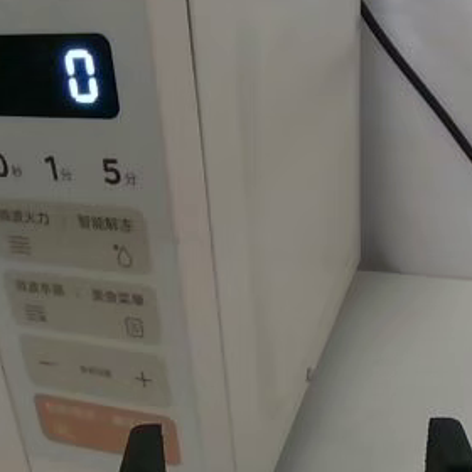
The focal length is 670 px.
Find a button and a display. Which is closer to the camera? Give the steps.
Button: pixel (127, 376), depth ≈ 23.0 cm
Display: pixel (16, 75), depth ≈ 19.2 cm
Compare the depths: 19.2 < 23.0
Answer: display
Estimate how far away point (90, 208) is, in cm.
20.4
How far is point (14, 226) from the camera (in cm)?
21.7
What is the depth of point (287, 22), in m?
0.283
